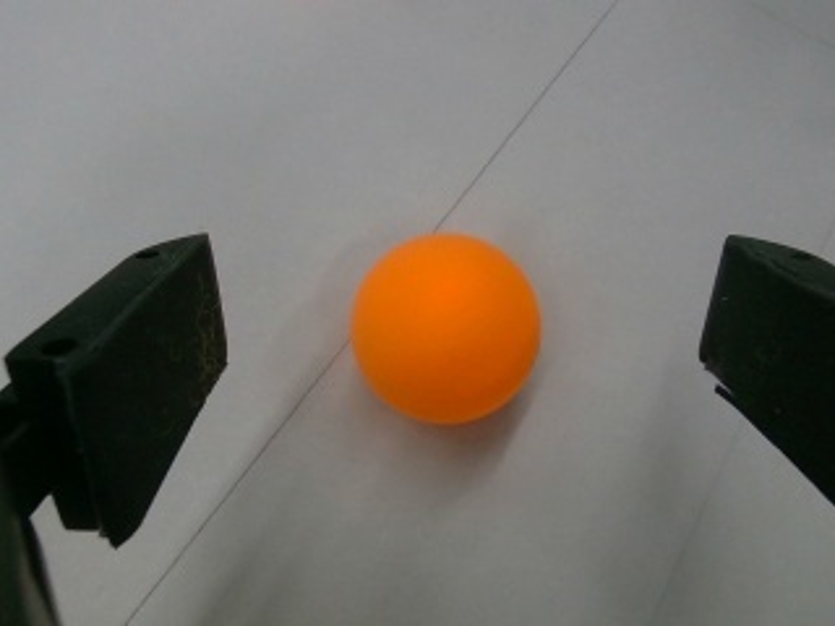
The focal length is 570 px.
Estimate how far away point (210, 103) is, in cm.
16.2
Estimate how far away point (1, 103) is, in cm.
15.6
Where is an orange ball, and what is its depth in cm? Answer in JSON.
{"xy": [444, 319], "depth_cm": 10.5}
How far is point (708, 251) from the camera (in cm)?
15.9
